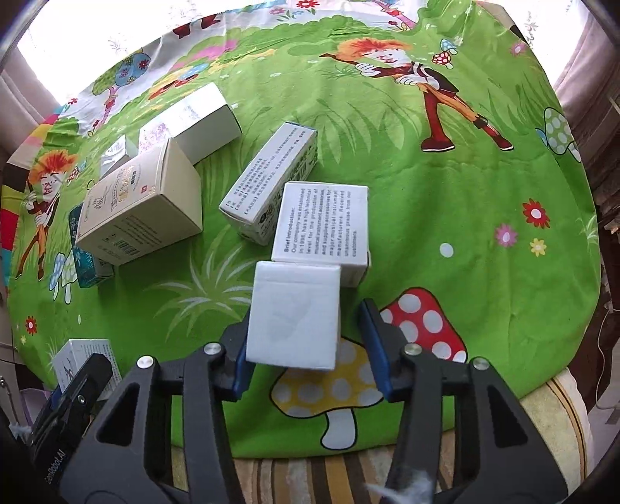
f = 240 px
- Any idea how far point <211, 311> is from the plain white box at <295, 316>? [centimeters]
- about 7.9 cm
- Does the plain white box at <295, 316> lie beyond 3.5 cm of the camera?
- yes
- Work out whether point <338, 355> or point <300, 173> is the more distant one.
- point <300, 173>
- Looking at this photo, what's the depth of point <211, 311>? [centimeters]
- about 13.4 cm
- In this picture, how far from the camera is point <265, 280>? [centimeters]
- about 8.6 cm
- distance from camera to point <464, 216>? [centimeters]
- about 14.0 cm
